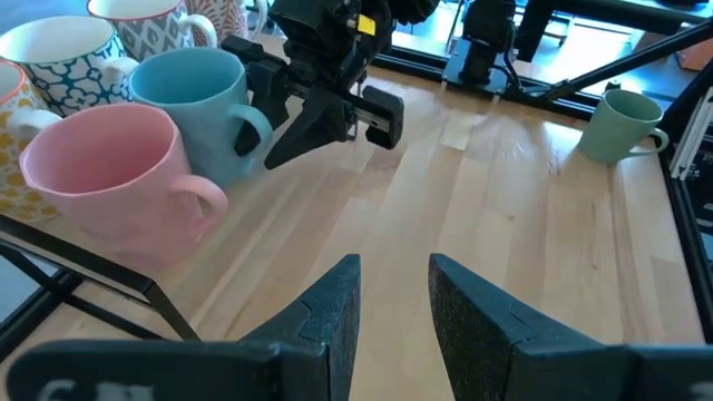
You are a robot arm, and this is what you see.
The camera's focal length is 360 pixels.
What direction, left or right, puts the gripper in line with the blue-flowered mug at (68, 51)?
left
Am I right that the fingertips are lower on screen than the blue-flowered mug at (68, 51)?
yes
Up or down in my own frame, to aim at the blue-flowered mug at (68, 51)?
up
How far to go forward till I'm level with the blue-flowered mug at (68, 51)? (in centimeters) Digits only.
20.9
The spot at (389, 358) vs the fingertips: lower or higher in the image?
lower
